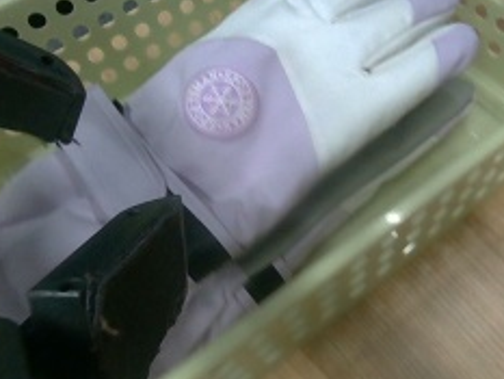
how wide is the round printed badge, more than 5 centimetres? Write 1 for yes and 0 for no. 0
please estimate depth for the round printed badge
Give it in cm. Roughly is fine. 19 centimetres
